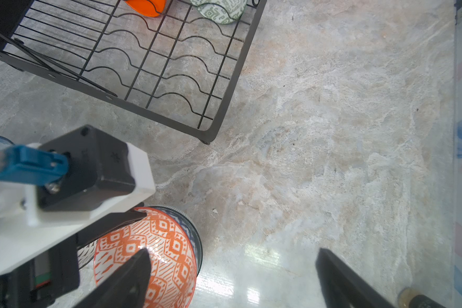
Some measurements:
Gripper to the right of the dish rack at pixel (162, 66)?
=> Yes.
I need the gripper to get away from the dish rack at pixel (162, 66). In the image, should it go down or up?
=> Down.
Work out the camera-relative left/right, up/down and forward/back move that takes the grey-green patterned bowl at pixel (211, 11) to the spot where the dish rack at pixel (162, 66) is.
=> Left 3.5 inches, down 3.7 inches, back 0.1 inches.
